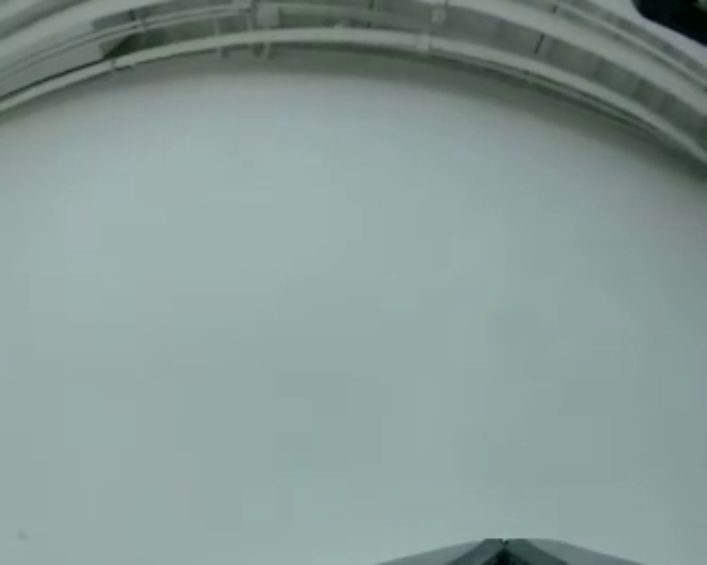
Taking depth into account, the spot at pixel (475, 385) and the spot at pixel (253, 306) are 40.7 cm apart.
The range from the camera to the spot at pixel (567, 396) is 46.3 cm.
In camera coordinates, the spot at pixel (475, 385) has a depth of 49.3 cm.
Measured from the camera, the spot at pixel (247, 157) is 91.7 cm away.
The segment joining the spot at pixel (567, 396) and the spot at pixel (247, 157) has a length of 93.5 cm.
